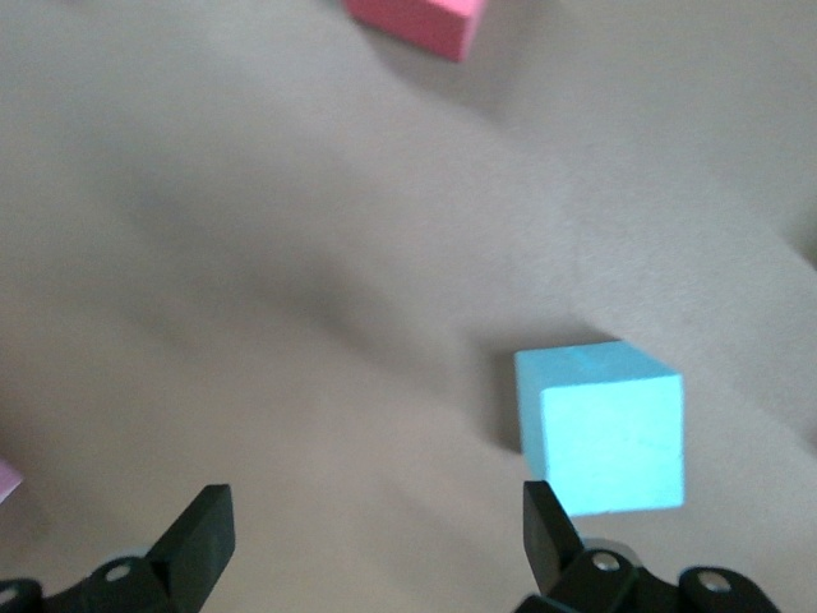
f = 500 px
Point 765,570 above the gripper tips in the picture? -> no
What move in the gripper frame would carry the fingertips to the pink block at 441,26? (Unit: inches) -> right: 0.9 in, up: 6.7 in, forward: 2.4 in
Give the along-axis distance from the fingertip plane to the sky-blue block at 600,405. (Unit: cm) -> 4.4 cm
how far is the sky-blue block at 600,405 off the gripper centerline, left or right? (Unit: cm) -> right: 9.1 cm
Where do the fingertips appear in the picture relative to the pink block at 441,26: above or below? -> below
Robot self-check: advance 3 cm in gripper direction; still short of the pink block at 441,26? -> yes
